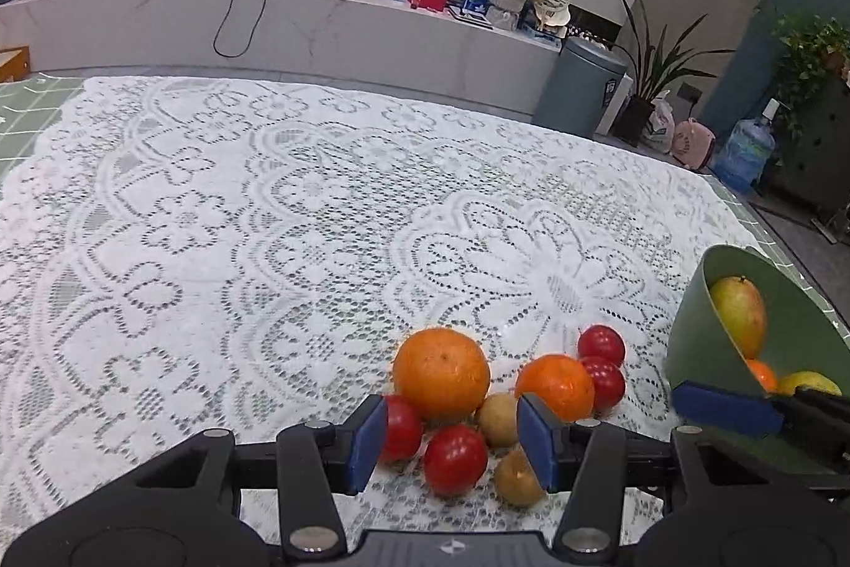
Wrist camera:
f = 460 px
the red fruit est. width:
3.1 centimetres
